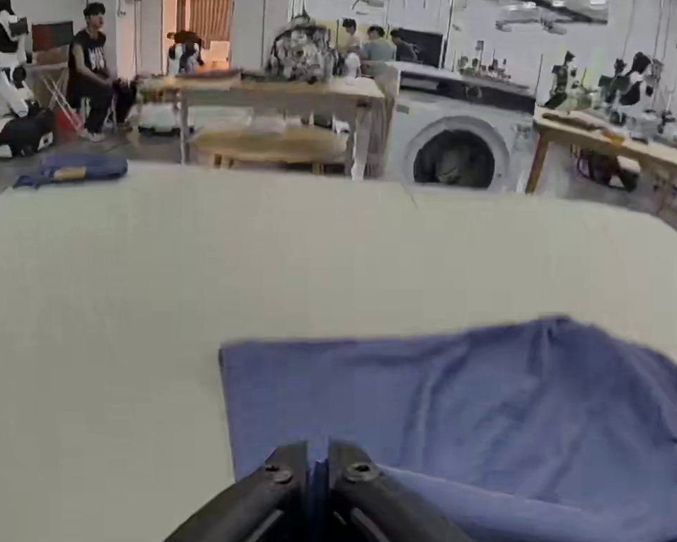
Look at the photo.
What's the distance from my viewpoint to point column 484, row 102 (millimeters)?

Approx. 1397mm

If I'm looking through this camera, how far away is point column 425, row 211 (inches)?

Approx. 35.1in

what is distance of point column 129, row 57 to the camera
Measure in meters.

Approx. 4.943m

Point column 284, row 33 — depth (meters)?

Approx. 1.478m

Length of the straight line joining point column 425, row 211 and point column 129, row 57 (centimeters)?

Approx. 605.2cm

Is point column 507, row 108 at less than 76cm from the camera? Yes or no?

No

